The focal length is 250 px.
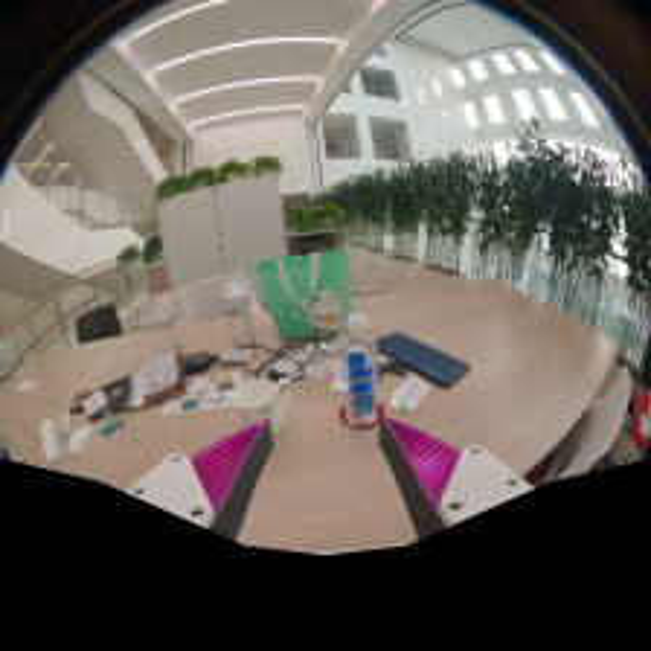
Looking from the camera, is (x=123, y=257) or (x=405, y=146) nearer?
(x=123, y=257)

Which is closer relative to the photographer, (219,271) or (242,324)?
(242,324)

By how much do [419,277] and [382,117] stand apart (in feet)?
18.359

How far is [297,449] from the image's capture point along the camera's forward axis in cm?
41.5

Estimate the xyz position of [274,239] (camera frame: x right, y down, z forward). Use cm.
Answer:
(-62.9, -101.0, 288.7)

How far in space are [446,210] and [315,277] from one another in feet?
8.619

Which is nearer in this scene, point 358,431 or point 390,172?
point 358,431

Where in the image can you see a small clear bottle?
[358,382]

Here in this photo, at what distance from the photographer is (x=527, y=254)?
180.1 cm

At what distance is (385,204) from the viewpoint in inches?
143.96

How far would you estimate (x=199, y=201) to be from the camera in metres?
2.491

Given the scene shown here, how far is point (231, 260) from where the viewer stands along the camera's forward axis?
9.329 ft

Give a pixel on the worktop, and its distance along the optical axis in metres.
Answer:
(510, 379), 0.501 metres

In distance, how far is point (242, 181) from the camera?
8.373 ft

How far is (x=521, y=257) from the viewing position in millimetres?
1862

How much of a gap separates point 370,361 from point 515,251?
8.097ft

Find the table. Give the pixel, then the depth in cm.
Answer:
[495,364], 56.6 cm

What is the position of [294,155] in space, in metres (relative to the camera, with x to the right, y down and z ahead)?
(-0.952, -4.994, 6.272)

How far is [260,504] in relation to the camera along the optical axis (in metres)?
0.305

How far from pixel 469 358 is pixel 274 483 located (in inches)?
22.36
